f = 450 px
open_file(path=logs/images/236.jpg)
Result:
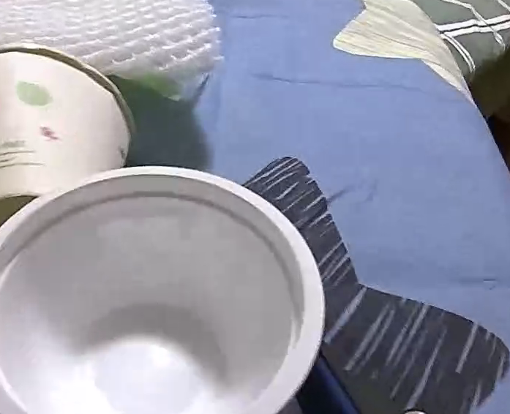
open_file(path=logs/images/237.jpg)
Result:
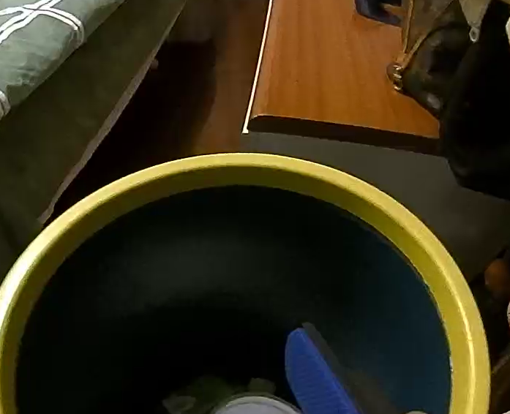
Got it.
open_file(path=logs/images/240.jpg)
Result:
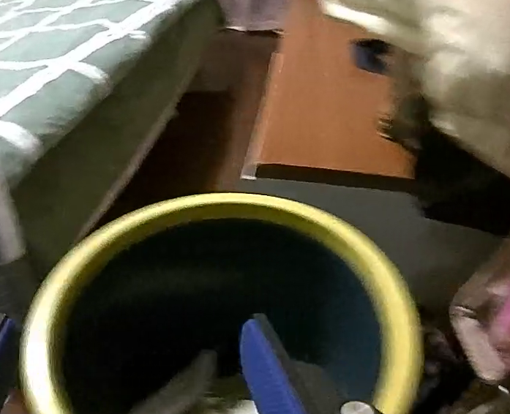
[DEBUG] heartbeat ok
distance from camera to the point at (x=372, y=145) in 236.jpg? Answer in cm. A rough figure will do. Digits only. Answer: 26
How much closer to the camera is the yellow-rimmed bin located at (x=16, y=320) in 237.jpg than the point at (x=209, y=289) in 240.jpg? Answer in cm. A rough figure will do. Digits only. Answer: 18
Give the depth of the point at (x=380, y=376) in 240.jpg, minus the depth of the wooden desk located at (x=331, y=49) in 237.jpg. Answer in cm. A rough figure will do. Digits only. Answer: -41
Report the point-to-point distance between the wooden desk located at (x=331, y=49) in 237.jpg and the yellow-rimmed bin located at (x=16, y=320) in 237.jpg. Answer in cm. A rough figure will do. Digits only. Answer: 61
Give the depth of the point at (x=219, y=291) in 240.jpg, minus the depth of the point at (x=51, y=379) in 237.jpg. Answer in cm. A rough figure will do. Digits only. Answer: 16
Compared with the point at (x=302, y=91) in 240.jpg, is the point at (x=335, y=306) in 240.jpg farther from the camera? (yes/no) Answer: no
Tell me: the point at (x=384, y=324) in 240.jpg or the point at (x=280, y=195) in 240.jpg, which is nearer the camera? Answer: point at (x=384, y=324) in 240.jpg
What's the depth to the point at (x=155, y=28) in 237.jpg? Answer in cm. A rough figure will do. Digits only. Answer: 136
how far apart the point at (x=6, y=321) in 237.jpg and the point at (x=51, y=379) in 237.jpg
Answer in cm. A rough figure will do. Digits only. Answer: 5
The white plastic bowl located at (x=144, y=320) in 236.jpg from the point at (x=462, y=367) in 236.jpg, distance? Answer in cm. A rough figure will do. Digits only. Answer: 13
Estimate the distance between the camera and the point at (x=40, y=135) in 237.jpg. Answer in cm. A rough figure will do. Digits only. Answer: 79
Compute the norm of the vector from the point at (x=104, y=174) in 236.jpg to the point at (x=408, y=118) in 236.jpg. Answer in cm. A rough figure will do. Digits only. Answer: 22
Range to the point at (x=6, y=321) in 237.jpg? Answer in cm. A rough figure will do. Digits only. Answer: 18
